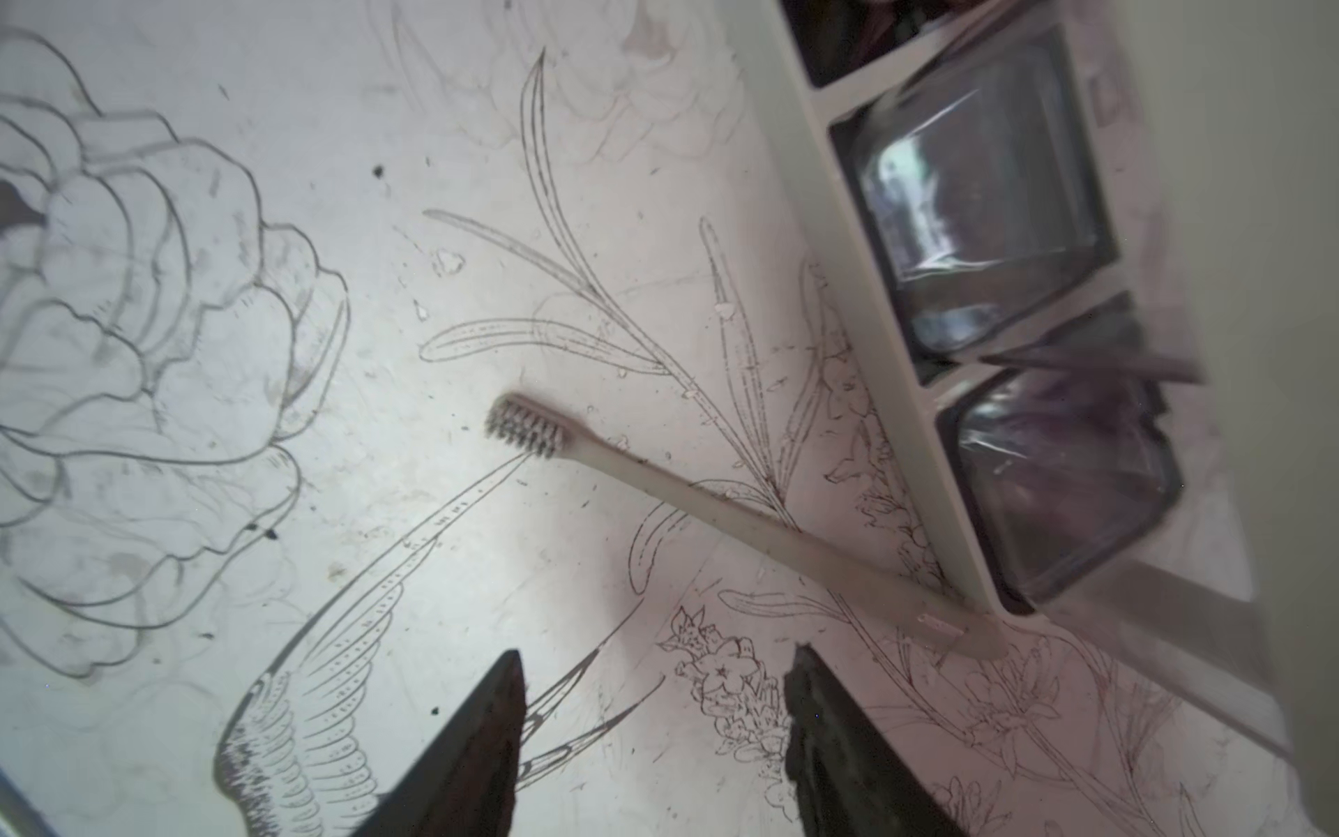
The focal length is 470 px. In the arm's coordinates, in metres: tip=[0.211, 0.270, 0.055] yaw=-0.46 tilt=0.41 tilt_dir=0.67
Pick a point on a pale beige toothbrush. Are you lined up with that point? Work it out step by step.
Pale beige toothbrush: pixel (724, 508)
Where the gripper would land: (631, 576)
Error right in the image ≈ 0.027 m
Error up in the image ≈ 0.020 m
Image right, in the arm's axes = (cos(yaw), sin(yaw)) = (cos(-0.46), sin(-0.46)) = (0.896, -0.444)
Image up, in the arm's axes = (-sin(yaw), cos(yaw)) = (0.444, 0.896)
Move = error right × image right + error up × image up = 0.027 × (0.896, -0.444) + 0.020 × (0.444, 0.896) = (0.033, 0.006) m
Target = tip + move = (0.211, 0.270) + (0.033, 0.006) = (0.244, 0.276) m
Length of the move = √(0.033² + 0.006²) = 0.034 m
Lined up (within 0.02 m)? 0.034 ≥ 0.02, so no
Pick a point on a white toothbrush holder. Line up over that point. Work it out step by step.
White toothbrush holder: pixel (881, 326)
Where the gripper would land: (631, 576)
Error right in the image ≈ 0.065 m
Error up in the image ≈ 0.069 m
Image right, in the arm's axes = (cos(yaw), sin(yaw)) = (cos(-0.46), sin(-0.46)) = (0.896, -0.444)
Image up, in the arm's axes = (-sin(yaw), cos(yaw)) = (0.444, 0.896)
Move = error right × image right + error up × image up = 0.065 × (0.896, -0.444) + 0.069 × (0.444, 0.896) = (0.089, 0.033) m
Target = tip + move = (0.211, 0.270) + (0.089, 0.033) = (0.300, 0.303) m
Length of the move = √(0.089² + 0.033²) = 0.095 m
Lined up before moving (within 0.02 m)? 0.095 ≥ 0.02, so no
